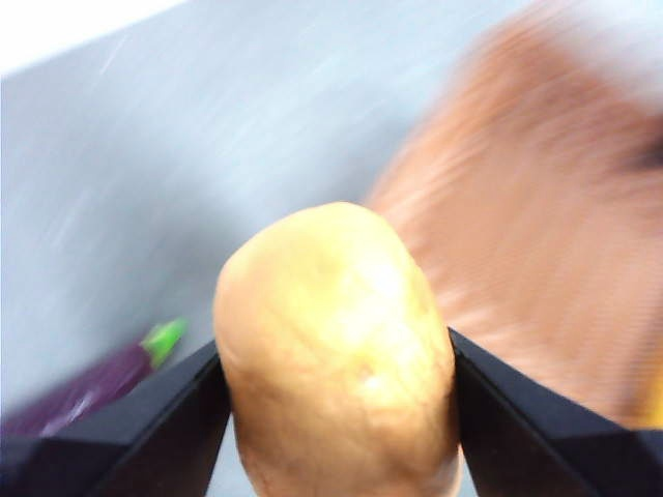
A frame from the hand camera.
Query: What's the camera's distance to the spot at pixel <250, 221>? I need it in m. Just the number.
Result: 0.474
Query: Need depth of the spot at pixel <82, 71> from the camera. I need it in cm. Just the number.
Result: 54.1
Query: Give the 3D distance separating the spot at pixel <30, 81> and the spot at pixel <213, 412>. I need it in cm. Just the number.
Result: 57.1
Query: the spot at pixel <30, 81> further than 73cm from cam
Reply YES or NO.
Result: NO
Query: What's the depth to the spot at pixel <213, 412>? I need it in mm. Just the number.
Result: 110
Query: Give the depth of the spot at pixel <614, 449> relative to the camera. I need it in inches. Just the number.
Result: 2.5
